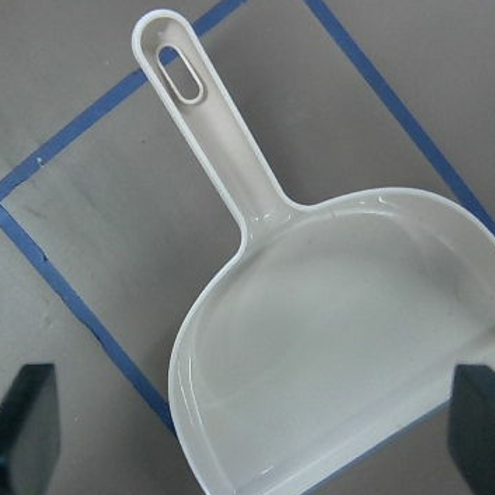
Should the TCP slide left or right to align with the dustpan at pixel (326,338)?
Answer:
right
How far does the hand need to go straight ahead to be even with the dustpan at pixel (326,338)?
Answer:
about 0.250 m
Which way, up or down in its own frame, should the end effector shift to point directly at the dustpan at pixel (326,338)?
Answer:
down
